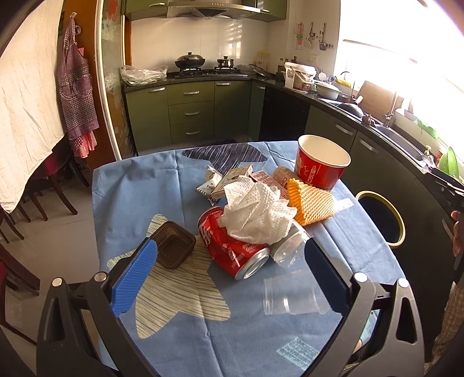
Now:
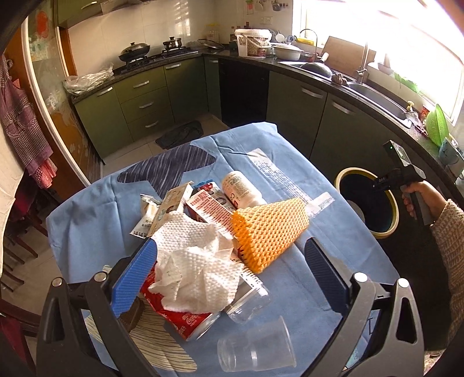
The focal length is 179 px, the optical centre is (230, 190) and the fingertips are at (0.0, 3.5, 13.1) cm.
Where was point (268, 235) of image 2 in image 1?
[311, 202]
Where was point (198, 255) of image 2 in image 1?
[270, 192]
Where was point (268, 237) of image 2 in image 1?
[311, 203]
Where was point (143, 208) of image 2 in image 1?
[207, 176]
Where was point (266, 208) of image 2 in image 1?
[310, 186]
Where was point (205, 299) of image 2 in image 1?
[269, 227]
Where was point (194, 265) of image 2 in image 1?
[266, 199]
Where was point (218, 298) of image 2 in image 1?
[280, 226]
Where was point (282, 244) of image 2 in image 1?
[318, 213]
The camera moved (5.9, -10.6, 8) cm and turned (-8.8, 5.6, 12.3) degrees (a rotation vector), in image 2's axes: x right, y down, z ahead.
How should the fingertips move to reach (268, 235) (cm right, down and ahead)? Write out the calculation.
In image 1: (311, 202)
Lens distortion: small
Without the rotation = (311, 202) rotated by (8.8, -5.6, -12.3) degrees = (289, 159)
Parallax in y = 159 - 235 = -76 px
Pixels from centre = 159 - 190 = -31 px
Depth = (focal length · move down - pixels from centre · move ahead) / parallax = (179 · (-10.6) - (-31) · 8) / (-76) = (-1897.4 - (-248)) / (-76) = -1649.4 / (-76) = 21.7 cm
Right of the camera ≈ 4.8 cm
Down from the camera ≈ 5.7 cm
From the fingertips = (right, down, depth) - fingertips = (4.8, 5.7, 21.7) - (0.0, 3.5, 13.1) = (4.8, 2.2, 8.6) cm
Between the fingers? no
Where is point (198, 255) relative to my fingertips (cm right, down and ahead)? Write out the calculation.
In image 1: (270, 192)
Lens distortion: small
Without the rotation = (270, 192) rotated by (8.8, -5.6, -12.3) degrees = (249, 158)
Parallax in y = 158 - 255 = -97 px
Pixels from centre = 158 - 190 = -32 px
Depth = (focal length · move down - pixels from centre · move ahead) / parallax = (179 · (-10.6) - (-32) · 8) / (-97) = (-1897.4 - (-256)) / (-97) = -1641.4 / (-97) = 16.9 cm
Right of the camera ≈ -3.2 cm
Down from the camera ≈ 6.5 cm
From the fingertips = (right, down, depth) - fingertips = (-3.2, 6.5, 16.9) - (0.0, 3.5, 13.1) = (-3.2, 3.0, 3.8) cm
Between the fingers? no
